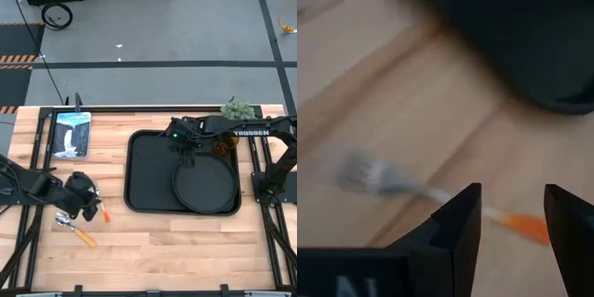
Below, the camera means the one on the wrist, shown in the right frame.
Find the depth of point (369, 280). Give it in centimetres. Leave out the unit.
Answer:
3.7
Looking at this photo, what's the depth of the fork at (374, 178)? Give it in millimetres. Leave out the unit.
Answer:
193
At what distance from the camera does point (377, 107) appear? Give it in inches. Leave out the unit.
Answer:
8.1
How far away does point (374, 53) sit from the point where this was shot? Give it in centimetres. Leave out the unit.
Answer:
21.7
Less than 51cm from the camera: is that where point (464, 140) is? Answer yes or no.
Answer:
Yes.
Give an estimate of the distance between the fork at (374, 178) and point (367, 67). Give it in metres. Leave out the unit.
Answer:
0.084
